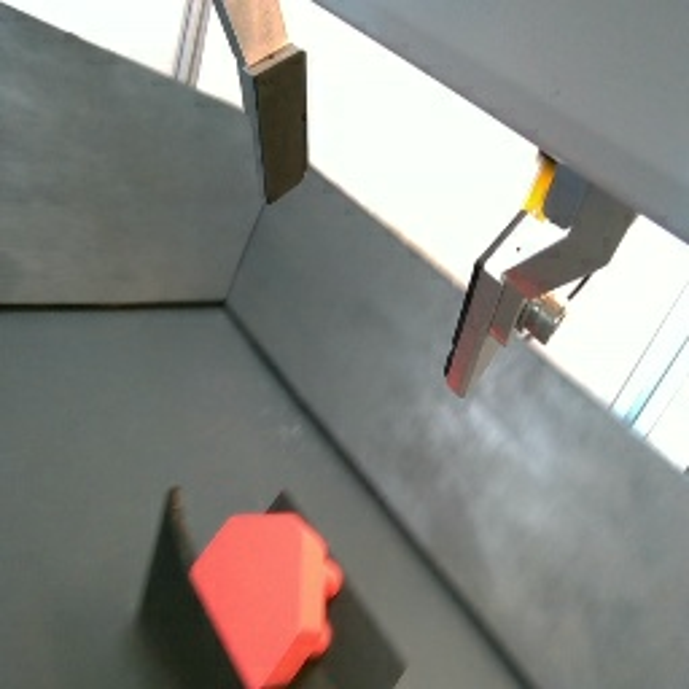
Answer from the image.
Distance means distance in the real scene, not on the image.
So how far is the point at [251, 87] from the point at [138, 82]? around 41.5 centimetres
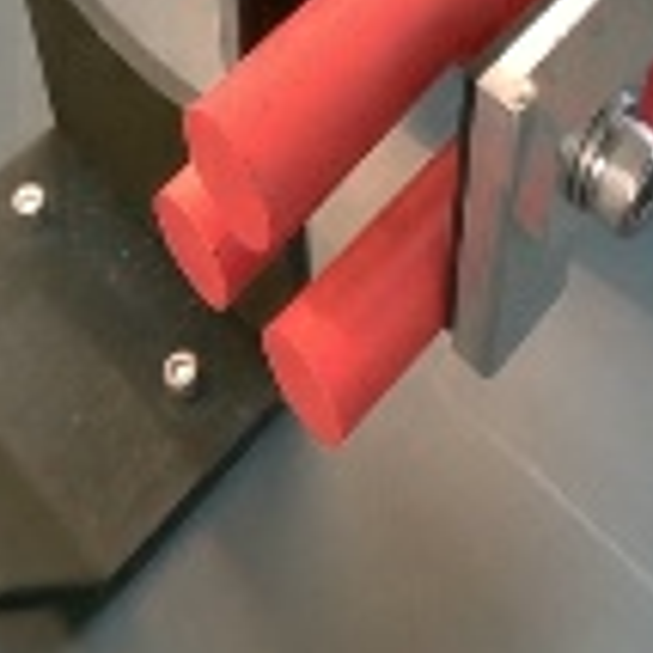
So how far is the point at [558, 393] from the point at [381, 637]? around 7.9 centimetres
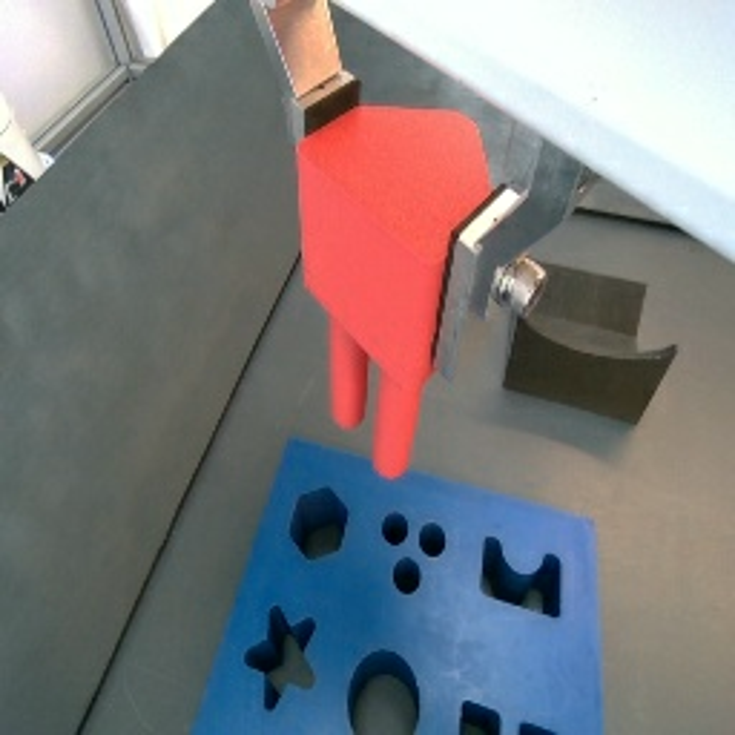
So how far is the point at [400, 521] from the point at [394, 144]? around 23.4 centimetres
